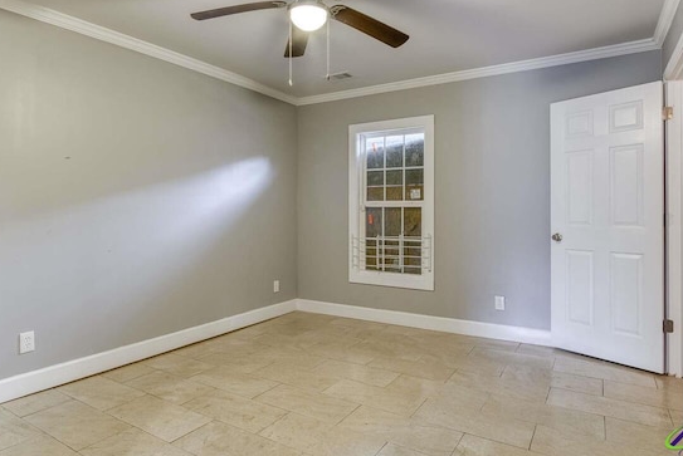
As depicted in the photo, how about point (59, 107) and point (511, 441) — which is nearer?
point (511, 441)

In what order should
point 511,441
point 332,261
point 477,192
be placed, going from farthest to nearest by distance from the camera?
point 332,261, point 477,192, point 511,441

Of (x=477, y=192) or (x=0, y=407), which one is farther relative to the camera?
(x=477, y=192)

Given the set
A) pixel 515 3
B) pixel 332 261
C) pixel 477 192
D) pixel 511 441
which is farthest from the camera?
pixel 332 261

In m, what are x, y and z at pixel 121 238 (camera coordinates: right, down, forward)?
(-1.64, 0.07, 3.12)

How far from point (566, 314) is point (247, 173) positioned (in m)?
3.10

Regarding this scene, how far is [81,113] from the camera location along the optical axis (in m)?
2.85

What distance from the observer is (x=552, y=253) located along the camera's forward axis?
3.62m

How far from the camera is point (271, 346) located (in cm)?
367

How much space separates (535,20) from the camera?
2.91 meters

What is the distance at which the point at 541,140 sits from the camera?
3.71m

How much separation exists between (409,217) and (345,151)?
1012 mm

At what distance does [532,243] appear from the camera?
3776 mm

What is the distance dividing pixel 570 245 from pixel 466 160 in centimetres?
115

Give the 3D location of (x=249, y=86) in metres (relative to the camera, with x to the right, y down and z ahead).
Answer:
(-0.92, -1.42, 4.19)

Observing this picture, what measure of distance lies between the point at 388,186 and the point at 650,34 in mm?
2433

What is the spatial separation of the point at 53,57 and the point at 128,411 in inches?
90.2

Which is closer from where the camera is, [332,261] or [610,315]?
[610,315]

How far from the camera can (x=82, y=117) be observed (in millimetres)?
2863

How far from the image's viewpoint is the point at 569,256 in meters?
3.51

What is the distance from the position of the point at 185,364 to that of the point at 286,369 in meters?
0.77

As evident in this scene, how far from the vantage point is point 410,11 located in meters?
2.73

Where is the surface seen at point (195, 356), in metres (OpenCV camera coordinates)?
(-1.16, 1.02, 3.39)
